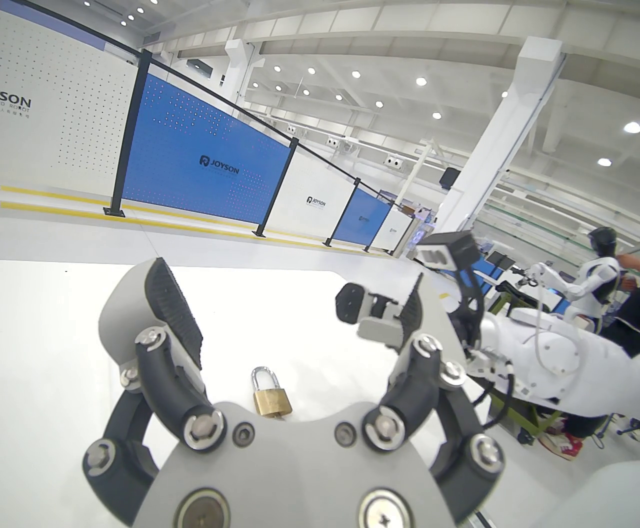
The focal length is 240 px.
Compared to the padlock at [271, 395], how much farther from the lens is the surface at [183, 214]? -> About 1.92 m.
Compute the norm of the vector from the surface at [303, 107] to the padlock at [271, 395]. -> About 8.23 m.
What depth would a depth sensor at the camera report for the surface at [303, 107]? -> About 6.93 m.
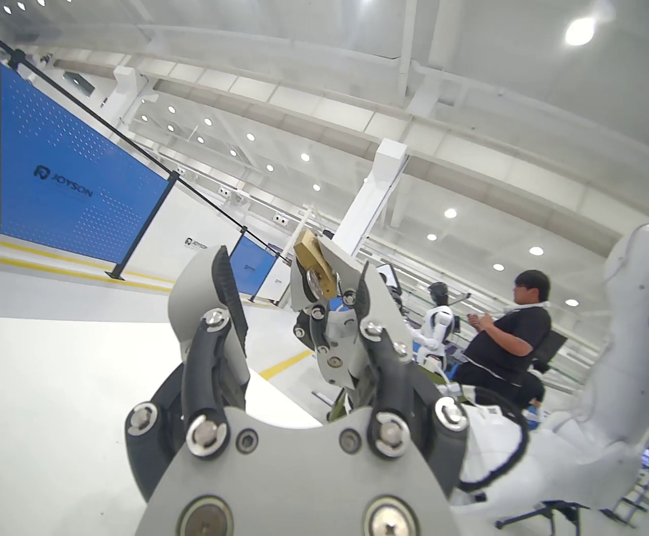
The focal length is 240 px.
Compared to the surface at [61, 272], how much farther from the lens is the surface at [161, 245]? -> About 0.91 m.
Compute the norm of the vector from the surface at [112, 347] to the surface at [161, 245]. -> About 2.53 m.
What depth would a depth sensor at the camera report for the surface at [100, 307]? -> About 1.63 m.
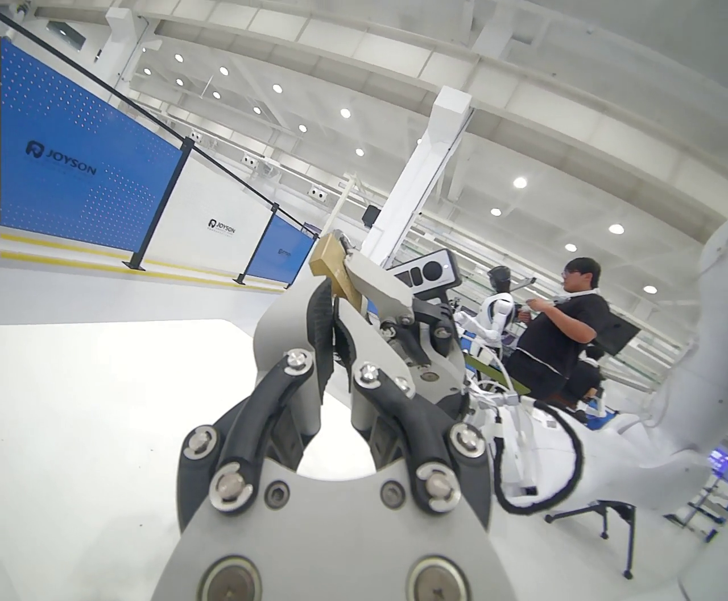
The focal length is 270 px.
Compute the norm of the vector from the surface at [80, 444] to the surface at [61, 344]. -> About 0.18 m.
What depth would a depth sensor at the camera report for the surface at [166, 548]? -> About 0.21 m.
